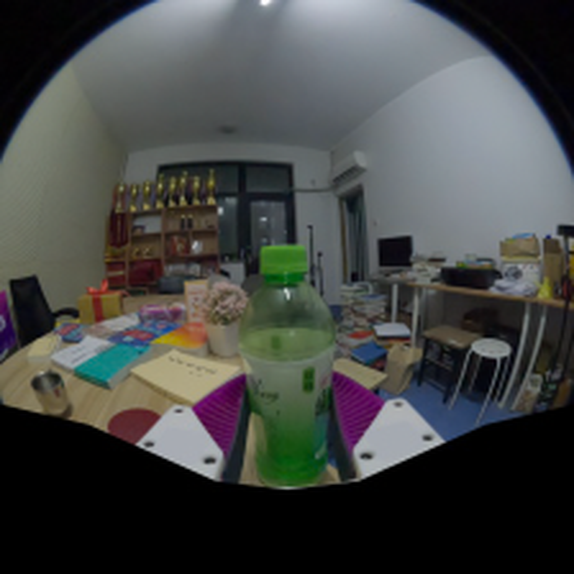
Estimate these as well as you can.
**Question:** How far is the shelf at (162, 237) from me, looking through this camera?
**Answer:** Around 2.69 m.

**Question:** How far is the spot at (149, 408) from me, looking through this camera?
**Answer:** Around 0.25 m.

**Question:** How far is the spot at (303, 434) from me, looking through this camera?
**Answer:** Around 0.11 m.

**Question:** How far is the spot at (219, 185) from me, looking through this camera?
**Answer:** Around 3.19 m.

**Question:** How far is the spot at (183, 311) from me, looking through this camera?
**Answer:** Around 0.80 m.

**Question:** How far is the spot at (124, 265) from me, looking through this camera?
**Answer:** Around 2.60 m.

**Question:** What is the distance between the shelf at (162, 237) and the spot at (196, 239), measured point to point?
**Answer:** Around 0.51 m.

